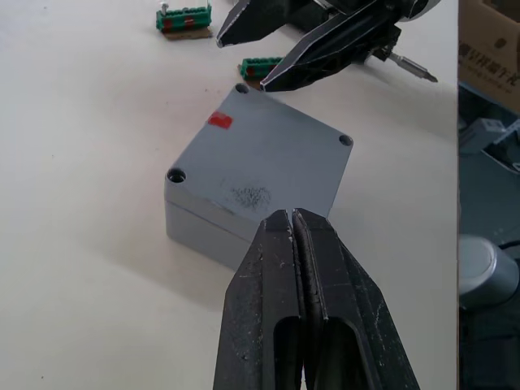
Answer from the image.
What translation vector, in inches, points from the camera to the lid? Axes: x forward, y left, z up.
(6.2, -0.2, 0.7)

